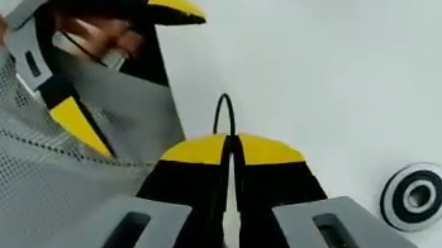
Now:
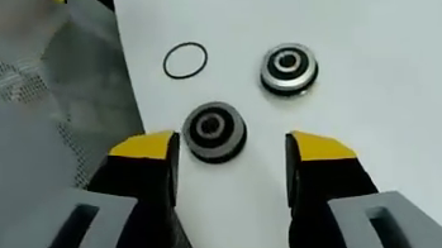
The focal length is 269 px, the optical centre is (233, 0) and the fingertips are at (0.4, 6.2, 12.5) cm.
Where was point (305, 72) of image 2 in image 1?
[441, 207]
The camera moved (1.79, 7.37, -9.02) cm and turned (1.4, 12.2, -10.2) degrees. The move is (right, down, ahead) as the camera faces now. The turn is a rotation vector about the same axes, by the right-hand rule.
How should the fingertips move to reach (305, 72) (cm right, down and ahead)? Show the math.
Match in image 1: (441, 207)
Lens distortion: too large to triangulate
Depth by eye ≈ 18.0 cm
Right of the camera ≈ 5.1 cm
Down from the camera ≈ 5.1 cm
Offset = (right, down, depth) − fingertips = (5.1, 5.1, 18.0) − (0.4, 6.2, 12.5) = (4.7, -1.1, 5.5) cm
Between the fingers? no
